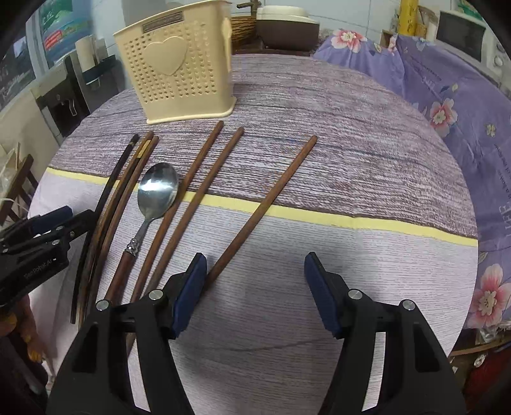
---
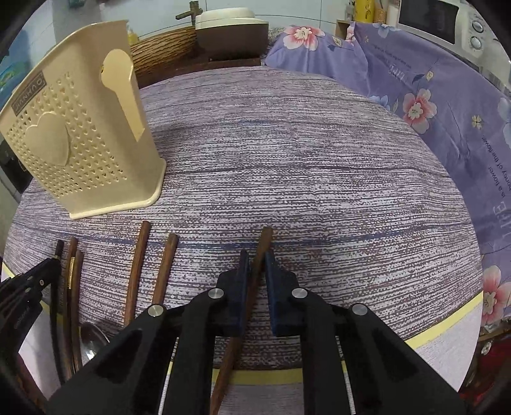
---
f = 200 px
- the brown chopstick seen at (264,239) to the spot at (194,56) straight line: 78.9 centimeters.
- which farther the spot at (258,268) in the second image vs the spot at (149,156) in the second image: The spot at (149,156) in the second image.
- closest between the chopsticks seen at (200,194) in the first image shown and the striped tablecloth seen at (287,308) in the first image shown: The striped tablecloth.
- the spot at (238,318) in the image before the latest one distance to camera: 10.7 centimeters.
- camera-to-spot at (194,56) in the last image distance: 57.5 centimeters.
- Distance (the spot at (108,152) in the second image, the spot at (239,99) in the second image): 22.5 centimeters.
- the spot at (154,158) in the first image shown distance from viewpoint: 19.6 centimeters.
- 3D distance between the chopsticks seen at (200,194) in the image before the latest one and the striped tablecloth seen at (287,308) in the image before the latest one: 11.2 centimeters.
